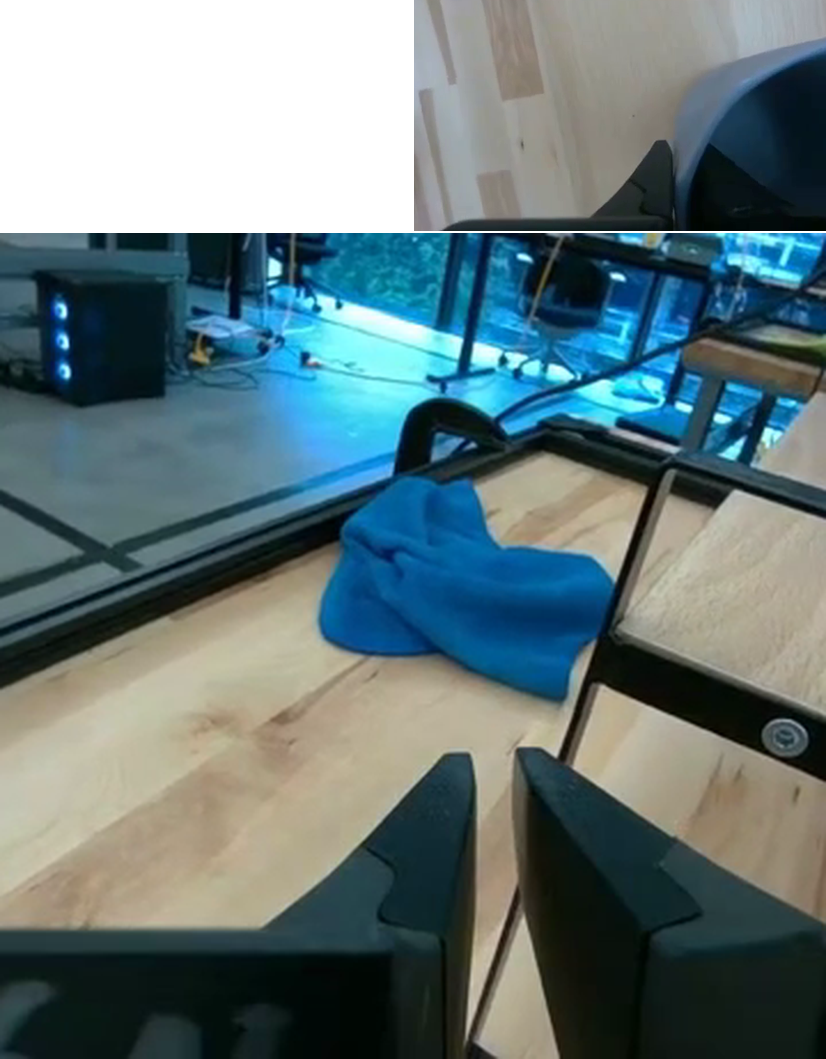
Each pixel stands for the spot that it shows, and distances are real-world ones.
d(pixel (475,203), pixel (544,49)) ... 7.2 inches
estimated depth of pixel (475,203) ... 13.9 inches
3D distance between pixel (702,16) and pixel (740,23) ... 1.5 inches
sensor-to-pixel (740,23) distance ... 12.1 inches
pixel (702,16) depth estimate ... 12.2 inches
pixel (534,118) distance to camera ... 13.3 inches
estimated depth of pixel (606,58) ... 12.7 inches
